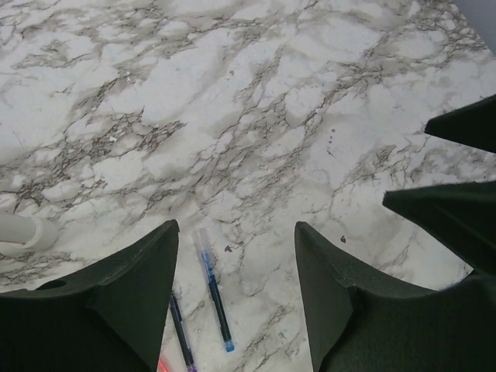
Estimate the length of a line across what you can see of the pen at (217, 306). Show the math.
Real size: about 14.0 cm
Edge pixels: (199, 229), (228, 351)
Size in pixels = sqrt((228 - 199)^2 + (351 - 229)^2) = 125 px
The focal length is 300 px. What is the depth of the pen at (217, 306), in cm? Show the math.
Distance from the camera = focal length * real size / size in pixels = 300 * 14.0 / 125 = 33.6 cm
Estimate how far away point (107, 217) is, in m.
0.35
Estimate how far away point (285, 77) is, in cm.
44.5
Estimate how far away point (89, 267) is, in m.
0.09
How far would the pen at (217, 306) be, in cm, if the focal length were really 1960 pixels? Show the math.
Distance from the camera = focal length * real size / size in pixels = 1960 * 14.0 / 125 = 219.5 cm
